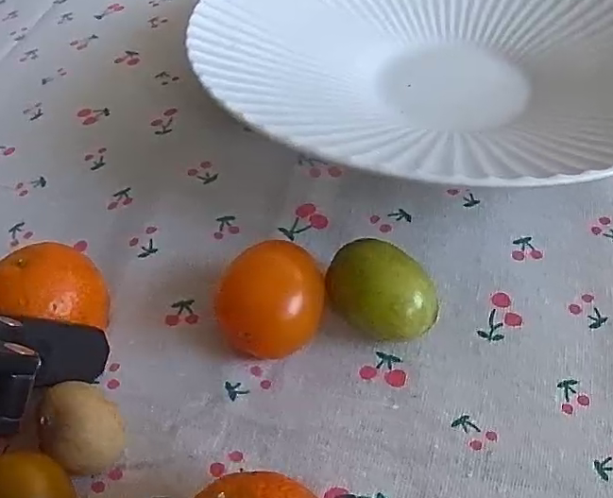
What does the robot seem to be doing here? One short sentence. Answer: It seems to be picking up produce from a table, maybe to put in a dish.
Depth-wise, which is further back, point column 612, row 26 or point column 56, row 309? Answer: That would be point column 612, row 26.
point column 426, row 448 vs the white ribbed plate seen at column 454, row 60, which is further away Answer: It would be the white ribbed plate seen at column 454, row 60.
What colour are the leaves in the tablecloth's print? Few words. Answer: Dark green
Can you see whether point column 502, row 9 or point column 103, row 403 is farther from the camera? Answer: Point column 502, row 9 is deeper.
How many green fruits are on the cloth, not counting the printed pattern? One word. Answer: One
